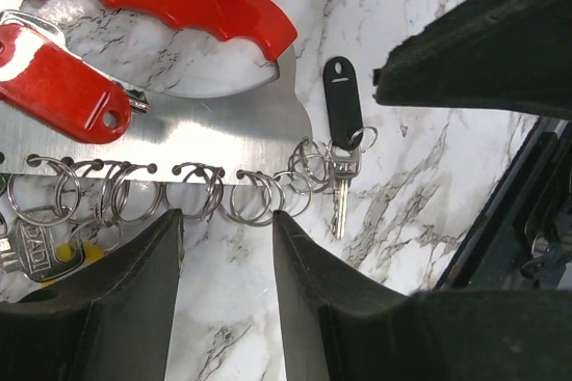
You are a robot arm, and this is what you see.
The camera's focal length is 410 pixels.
To retreat from the red-tagged key at (25, 70), should a gripper at the image's centre head right or left in the picture?
Answer:
right
For a person standing opposite the camera and facing it, which side of the red-tagged key at (25, 70) is the black-tagged key at (339, 76) on from their point of view, right or left?
Answer:
left
To get the black-tagged key at (339, 76) sharp after focusing on the red-tagged key at (25, 70), would the focus have to move closer in?
Answer:
no
If the two were slid sideways, each keeping its distance from the camera, until they overlapped in the picture, which of the black-tagged key at (339, 76) or the red-tagged key at (25, 70) would be partly hidden?
Answer:
the black-tagged key
